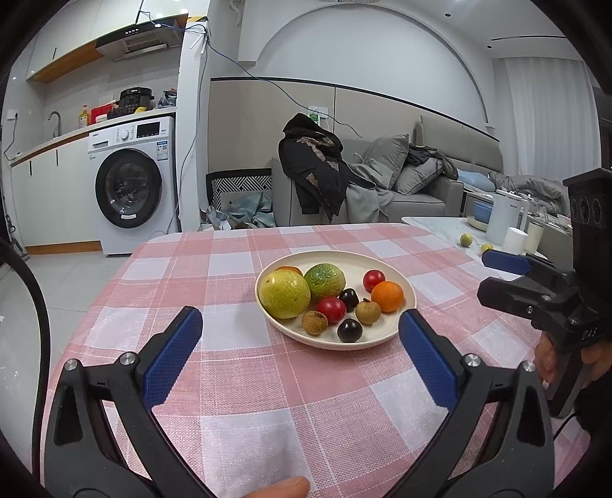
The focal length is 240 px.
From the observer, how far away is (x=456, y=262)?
0.399 meters

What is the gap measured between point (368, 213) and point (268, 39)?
2085 mm

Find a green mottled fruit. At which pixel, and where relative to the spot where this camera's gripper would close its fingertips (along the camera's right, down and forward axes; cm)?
(325, 282), offset (2.7, 0.9, 10.8)

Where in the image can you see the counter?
(95, 131)

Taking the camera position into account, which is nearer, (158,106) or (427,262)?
(427,262)

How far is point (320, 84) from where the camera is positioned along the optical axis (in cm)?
214.5

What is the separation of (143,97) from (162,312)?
231.7cm

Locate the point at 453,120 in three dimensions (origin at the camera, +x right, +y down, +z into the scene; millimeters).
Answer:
(2237, -1727, 2550)

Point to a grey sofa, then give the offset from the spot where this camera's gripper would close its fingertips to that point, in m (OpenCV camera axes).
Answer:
[415, 208], offset (0.917, -0.283, 1.573)

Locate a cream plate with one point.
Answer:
(407, 307)

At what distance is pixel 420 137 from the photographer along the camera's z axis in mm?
2448

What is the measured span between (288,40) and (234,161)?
5.067 feet

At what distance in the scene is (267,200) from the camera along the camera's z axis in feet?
7.548

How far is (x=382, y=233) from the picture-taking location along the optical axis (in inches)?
21.19

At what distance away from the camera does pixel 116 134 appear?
1.108 m

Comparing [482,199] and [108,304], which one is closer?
[108,304]

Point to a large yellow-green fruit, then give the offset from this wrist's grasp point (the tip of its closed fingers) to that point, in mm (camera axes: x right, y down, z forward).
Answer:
[284,293], offset (-14, 14, 77)

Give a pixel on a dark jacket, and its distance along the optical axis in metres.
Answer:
(312,172), 1.197 metres

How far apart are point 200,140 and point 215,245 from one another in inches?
59.67

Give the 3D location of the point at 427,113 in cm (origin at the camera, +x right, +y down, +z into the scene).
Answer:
(169.0, -167.8, 245.2)

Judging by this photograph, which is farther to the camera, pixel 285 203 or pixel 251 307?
pixel 285 203

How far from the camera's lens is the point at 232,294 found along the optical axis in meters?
0.286

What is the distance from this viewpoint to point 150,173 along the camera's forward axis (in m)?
1.233
